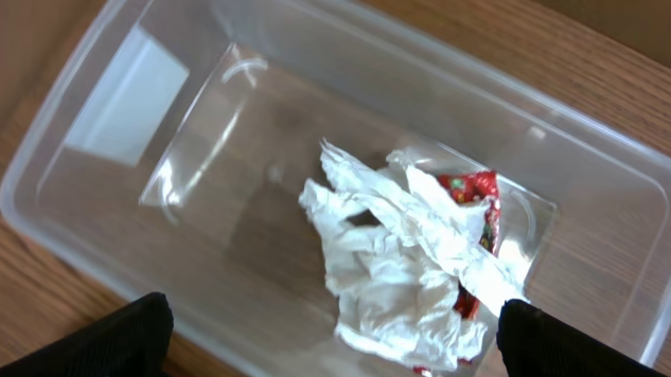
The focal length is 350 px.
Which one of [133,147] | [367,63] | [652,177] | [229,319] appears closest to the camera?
[652,177]

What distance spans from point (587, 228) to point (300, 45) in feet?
0.814

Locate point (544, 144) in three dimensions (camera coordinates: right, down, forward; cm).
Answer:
(11.7, -2.5, 19.2)

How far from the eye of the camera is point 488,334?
9.66 inches

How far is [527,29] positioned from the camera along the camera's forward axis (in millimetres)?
272

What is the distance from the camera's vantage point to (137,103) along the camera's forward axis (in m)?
0.228

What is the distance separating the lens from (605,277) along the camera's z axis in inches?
9.82

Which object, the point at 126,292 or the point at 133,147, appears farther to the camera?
the point at 133,147

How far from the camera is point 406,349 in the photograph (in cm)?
21.0

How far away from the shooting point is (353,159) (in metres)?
0.236

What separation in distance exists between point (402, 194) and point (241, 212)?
13.0 centimetres

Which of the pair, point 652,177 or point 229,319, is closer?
point 652,177

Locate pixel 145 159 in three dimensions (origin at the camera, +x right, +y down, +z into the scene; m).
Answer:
(-0.144, -0.022, 0.260)

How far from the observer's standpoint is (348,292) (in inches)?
8.96

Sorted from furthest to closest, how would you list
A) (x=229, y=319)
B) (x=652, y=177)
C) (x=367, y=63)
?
(x=229, y=319) → (x=367, y=63) → (x=652, y=177)

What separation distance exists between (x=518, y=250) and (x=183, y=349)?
0.871 ft

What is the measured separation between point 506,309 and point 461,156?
0.186m

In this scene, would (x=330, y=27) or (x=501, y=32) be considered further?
(x=501, y=32)

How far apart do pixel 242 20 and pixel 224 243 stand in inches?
6.49

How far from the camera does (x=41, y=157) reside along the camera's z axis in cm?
18.9

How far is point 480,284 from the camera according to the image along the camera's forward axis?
0.662 ft

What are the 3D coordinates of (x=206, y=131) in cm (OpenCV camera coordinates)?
(-10.4, -4.6, 27.7)

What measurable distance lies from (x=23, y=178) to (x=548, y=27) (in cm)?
36.9
